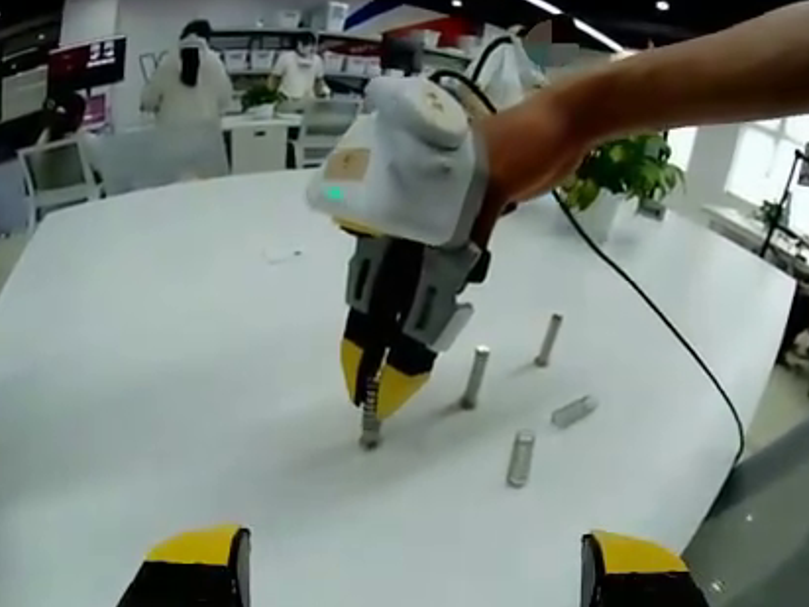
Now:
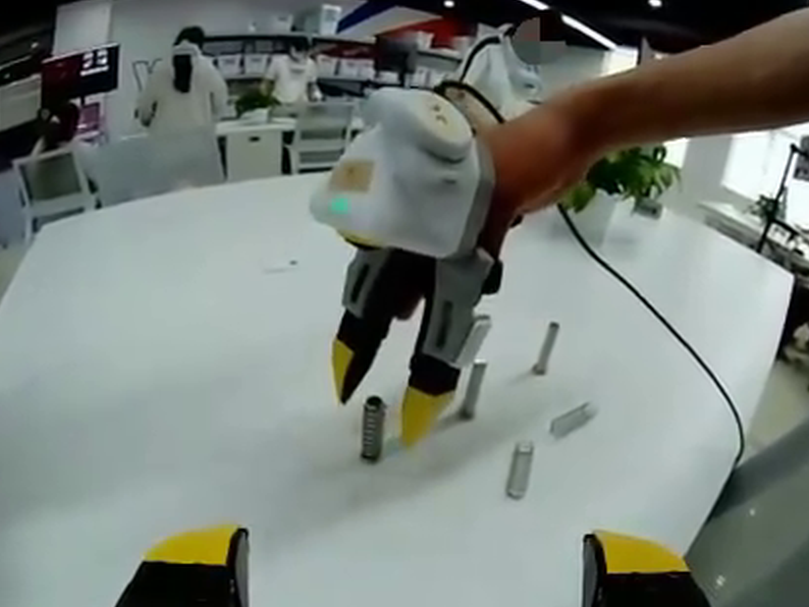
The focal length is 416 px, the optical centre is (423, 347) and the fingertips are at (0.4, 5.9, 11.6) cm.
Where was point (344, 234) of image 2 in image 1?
[339, 222]
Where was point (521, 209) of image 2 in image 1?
[514, 197]
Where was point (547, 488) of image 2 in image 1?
[548, 478]
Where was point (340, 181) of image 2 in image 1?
[336, 169]
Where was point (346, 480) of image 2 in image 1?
[346, 468]
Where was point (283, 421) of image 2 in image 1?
[285, 411]
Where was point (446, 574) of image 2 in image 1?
[446, 563]
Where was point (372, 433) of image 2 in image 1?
[371, 420]
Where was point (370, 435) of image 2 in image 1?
[369, 423]
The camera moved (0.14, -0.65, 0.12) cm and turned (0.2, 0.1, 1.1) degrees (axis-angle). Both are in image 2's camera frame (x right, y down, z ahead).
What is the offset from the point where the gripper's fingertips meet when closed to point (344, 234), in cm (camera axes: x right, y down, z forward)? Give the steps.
Same point in image 1: (339, 222)
Lens distortion: too large to triangulate
Depth by eye ≈ 18.3 cm
Right of the camera ≈ -3.6 cm
Down from the camera ≈ -5.1 cm
Offset = (right, down, depth) - fingertips = (-3.6, -5.1, 18.3) - (0.4, 5.9, 11.6) = (-4.0, -11.0, 6.7) cm
Is that point where the fingertips would close? no
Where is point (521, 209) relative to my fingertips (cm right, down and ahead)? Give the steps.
Same point in image 1: (514, 197)
Lens distortion: too large to triangulate
Depth by eye ≈ 22.2 cm
Right of the camera ≈ 5.5 cm
Down from the camera ≈ -7.8 cm
Offset = (right, down, depth) - fingertips = (5.5, -7.8, 22.2) - (0.4, 5.9, 11.6) = (5.1, -13.7, 10.6) cm
Is that point where the fingertips would close? no
